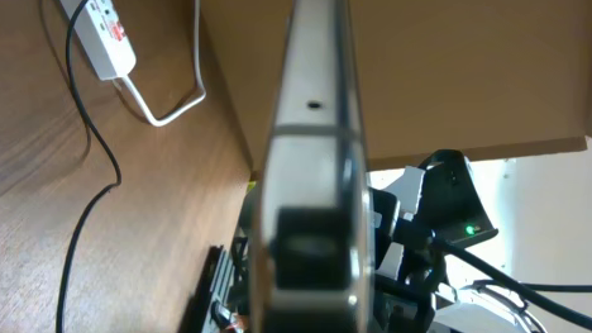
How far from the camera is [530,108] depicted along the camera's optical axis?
836 mm

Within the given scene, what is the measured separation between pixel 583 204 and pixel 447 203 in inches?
123.17

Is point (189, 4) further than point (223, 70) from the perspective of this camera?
No

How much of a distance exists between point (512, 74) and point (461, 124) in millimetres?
148

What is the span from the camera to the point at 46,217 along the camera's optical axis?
39.2 cm

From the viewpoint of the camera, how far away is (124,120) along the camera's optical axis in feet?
1.748

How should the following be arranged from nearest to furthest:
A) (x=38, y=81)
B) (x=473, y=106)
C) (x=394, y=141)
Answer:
(x=38, y=81)
(x=473, y=106)
(x=394, y=141)

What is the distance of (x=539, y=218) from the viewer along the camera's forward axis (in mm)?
2846

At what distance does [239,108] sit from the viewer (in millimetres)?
971

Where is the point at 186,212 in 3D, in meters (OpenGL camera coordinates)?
(-0.170, -0.071, -0.660)

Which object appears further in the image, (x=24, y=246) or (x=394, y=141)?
(x=394, y=141)

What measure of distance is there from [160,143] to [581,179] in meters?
2.950

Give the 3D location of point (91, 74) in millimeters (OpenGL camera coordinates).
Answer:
(-234, 106, -483)

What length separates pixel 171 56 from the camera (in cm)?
68.5

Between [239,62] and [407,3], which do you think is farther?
[239,62]

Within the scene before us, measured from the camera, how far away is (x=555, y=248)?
2954 mm

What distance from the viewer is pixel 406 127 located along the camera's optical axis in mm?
914

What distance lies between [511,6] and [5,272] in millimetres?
835

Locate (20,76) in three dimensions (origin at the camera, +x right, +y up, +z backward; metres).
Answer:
(-0.250, 0.082, -0.387)

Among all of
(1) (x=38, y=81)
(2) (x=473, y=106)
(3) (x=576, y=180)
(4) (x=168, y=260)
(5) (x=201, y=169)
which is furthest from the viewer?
(3) (x=576, y=180)

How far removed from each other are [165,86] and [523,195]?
280.3 cm

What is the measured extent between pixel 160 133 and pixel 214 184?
191 millimetres

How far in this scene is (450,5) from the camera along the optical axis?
74.8 cm
